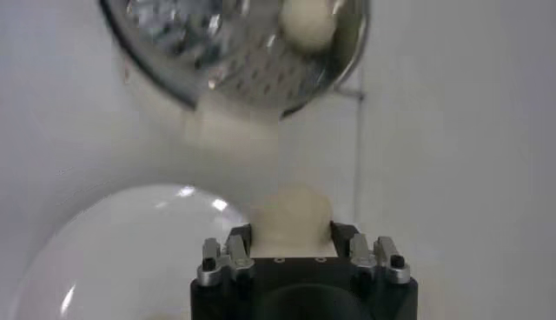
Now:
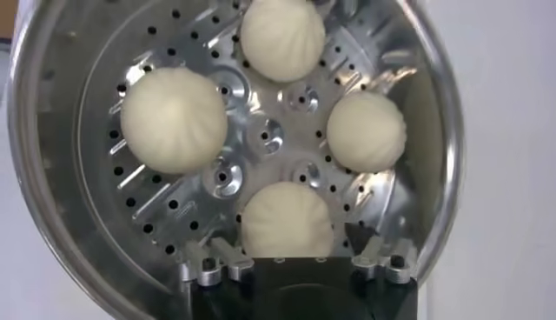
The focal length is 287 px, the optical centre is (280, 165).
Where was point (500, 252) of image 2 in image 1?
[405, 150]
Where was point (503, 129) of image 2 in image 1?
[411, 61]
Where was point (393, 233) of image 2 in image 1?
[323, 86]
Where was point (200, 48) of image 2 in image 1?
out of view
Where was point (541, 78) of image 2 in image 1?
[435, 22]
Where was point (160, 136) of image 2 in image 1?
out of view
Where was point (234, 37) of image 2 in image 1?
out of view
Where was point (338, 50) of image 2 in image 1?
out of view
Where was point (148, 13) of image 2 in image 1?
out of view
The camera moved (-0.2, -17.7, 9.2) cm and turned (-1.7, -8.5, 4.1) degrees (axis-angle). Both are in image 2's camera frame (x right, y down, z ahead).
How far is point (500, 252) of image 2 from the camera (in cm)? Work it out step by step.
Same point in image 1: (405, 150)
Lens distortion: small
Corrected for the turn = (405, 150) rotated by (1.7, 8.5, -4.1) degrees = (458, 129)
Disparity in y = 129 - 252 = -123 px
Pixels from centre = 129 - 165 = -36 px
Depth = (focal length * move down - pixels from centre * move ahead) / disparity = (287 * (-17.7) - (-36) * 9.2) / (-123) = (-5079.9 - (-331.2)) / (-123) = -4748.7 / (-123) = 38.6 cm
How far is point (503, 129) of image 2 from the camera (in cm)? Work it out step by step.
Same point in image 1: (411, 61)
Lens distortion: small
Corrected for the turn = (411, 61) rotated by (1.7, 8.5, -4.1) degrees = (459, 30)
Disparity in y = 30 - 129 = -99 px
Pixels from centre = 30 - 165 = -135 px
Depth = (focal length * move down - pixels from centre * move ahead) / disparity = (287 * (-17.7) - (-135) * 9.2) / (-99) = (-5079.9 - (-1242)) / (-99) = -3837.9 / (-99) = 38.8 cm
